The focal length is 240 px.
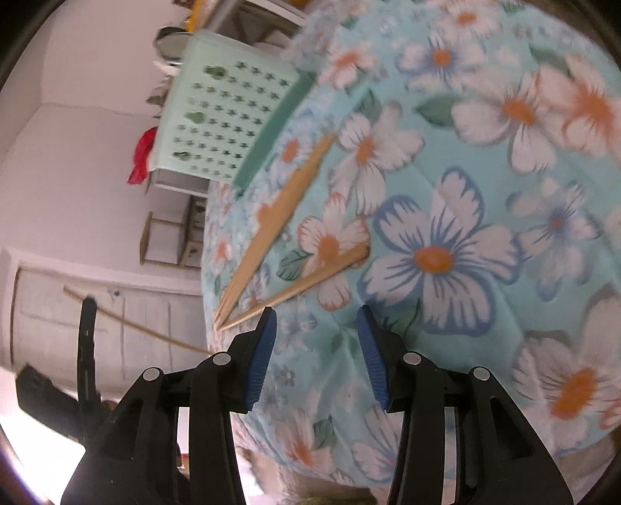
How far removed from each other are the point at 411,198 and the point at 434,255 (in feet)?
0.099

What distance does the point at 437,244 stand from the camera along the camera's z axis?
0.094m

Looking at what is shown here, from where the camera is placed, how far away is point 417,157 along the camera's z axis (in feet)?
0.343

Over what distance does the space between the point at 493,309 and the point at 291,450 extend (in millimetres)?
176

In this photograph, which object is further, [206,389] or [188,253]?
[188,253]

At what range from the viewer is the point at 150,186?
3.539 feet

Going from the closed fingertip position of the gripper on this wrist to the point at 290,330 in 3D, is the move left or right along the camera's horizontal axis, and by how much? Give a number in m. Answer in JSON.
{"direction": "left", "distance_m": 0.020}

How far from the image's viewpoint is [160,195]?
5.292ft

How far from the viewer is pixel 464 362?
74 mm

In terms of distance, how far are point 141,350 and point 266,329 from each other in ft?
6.199

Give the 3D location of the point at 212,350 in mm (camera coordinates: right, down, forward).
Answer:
(-154, 140, 309)

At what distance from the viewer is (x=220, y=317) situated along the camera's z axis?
28.6 cm

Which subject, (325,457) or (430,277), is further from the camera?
(325,457)

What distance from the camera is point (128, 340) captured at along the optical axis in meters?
1.274

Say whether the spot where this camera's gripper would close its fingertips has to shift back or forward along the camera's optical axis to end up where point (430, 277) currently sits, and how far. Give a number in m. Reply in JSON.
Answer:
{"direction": "back", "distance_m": 0.035}

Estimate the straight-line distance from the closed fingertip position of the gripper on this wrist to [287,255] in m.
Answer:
0.070

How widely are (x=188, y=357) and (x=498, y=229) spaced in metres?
1.977

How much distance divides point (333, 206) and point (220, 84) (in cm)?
18.0

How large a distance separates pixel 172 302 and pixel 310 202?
1915 mm

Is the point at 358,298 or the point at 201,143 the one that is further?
the point at 201,143

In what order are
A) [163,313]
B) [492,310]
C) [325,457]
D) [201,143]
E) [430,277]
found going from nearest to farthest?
[492,310]
[430,277]
[325,457]
[201,143]
[163,313]

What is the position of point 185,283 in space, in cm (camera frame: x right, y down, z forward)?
(-98.4, 20.8, 158.5)

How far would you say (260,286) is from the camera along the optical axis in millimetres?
210

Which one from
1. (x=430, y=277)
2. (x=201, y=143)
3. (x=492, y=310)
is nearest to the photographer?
(x=492, y=310)

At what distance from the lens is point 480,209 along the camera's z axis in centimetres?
8.1

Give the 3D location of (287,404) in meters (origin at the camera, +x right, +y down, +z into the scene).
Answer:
(-0.023, 0.113, 0.154)

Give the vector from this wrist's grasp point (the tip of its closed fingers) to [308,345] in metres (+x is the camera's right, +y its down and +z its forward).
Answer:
(-0.006, 0.021, 0.015)
